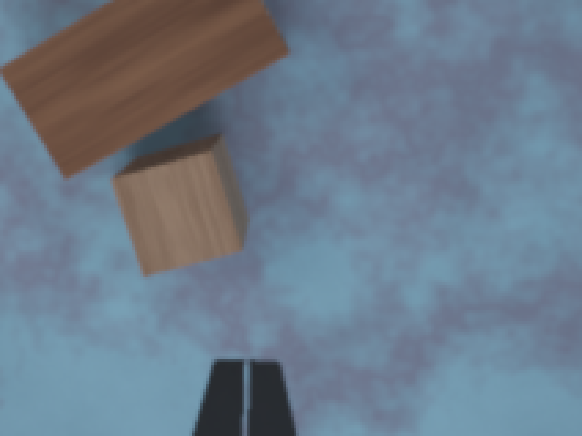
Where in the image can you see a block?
[182, 204]

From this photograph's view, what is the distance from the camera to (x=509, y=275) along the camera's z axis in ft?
0.78

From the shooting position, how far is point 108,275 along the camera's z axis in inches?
9.41

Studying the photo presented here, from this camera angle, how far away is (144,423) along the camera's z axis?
0.837 feet

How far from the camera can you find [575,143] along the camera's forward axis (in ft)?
0.74

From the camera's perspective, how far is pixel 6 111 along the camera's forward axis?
222 millimetres

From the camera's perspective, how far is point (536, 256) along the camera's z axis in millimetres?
236

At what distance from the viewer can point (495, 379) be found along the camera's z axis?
0.816 feet

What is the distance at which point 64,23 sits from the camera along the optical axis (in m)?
0.21
